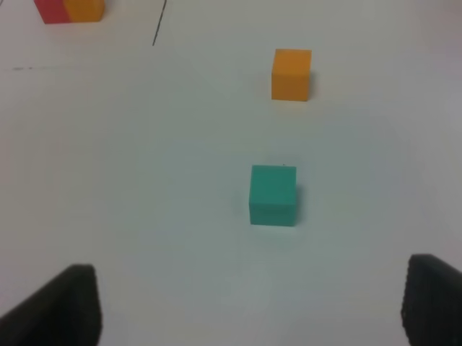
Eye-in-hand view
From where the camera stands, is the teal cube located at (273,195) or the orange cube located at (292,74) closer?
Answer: teal cube
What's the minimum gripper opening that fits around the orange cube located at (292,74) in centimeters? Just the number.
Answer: 4.0
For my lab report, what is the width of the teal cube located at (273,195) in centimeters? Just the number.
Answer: 4.2
